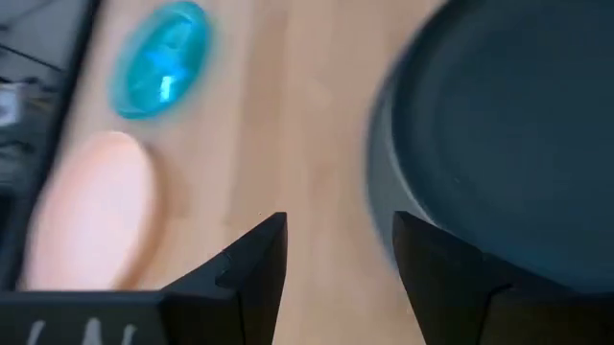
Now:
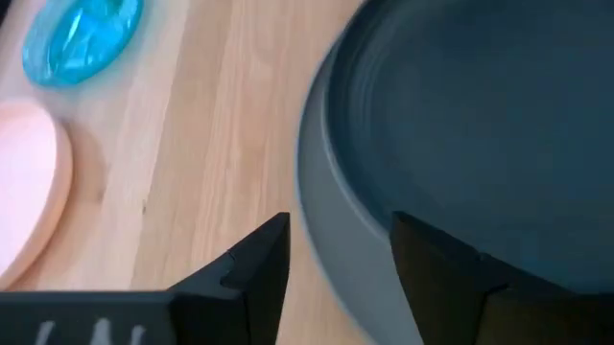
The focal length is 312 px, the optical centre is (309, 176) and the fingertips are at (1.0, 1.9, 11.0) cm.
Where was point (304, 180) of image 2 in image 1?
[374, 193]
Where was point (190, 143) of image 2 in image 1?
[261, 165]
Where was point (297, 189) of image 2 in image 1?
[368, 198]
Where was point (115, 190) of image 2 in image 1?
[198, 207]
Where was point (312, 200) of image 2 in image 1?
[380, 207]
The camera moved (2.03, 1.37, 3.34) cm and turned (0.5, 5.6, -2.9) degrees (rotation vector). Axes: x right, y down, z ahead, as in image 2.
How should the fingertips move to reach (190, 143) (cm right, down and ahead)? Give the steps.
In image 1: (261, 165)
Lens distortion: small
Corrected for the turn = (261, 165) rotated by (-0.5, -5.6, 2.9) degrees = (230, 164)
Parallax in x = 230 − 190 = 40 px
Pixels from centre = 230 − 309 = -79 px
Depth = (focal length × move right − pixels from centre × move ahead) ÷ parallax = (312 × 2.03 − (-79) × 3.34) ÷ 40 = (633.36 − (-263.86)) ÷ 40 = 897.22 ÷ 40 = 22.4 cm
Right of the camera = (x − centre x) × depth ÷ focal length = (190 − 309) × 22.4 ÷ 312 = -8.5 cm
Down from the camera = (y − centre y) × depth ÷ focal length = (143 − 176) × 22.4 ÷ 312 = -2.4 cm
From the fingertips = (right, down, depth) − fingertips = (-8.5, -2.4, 22.4) − (1.0, 1.9, 11.0) = (-9.5, -4.3, 11.4) cm
If I closed now, would that point be between the fingertips? no
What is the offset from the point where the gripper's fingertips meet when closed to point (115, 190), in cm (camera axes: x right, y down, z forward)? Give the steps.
In image 1: (198, 207)
Lens distortion: small
Corrected for the turn = (198, 207) rotated by (-0.5, -5.6, 2.9) degrees = (161, 204)
Parallax in x = 161 − 115 = 46 px
Pixels from centre = 161 − 309 = -148 px
Depth = (focal length × move right − pixels from centre × move ahead) ÷ parallax = (312 × 2.03 − (-148) × 3.34) ÷ 46 = (633.36 − (-494.32)) ÷ 46 = 1127.68 ÷ 46 = 24.5 cm
Right of the camera ≈ -15.4 cm
Down from the camera ≈ 1.1 cm
From the fingertips = (right, down, depth) − fingertips = (-15.4, 1.1, 24.5) − (1.0, 1.9, 11.0) = (-16.4, -0.8, 13.5) cm
If I closed now, would that point be between the fingertips? no
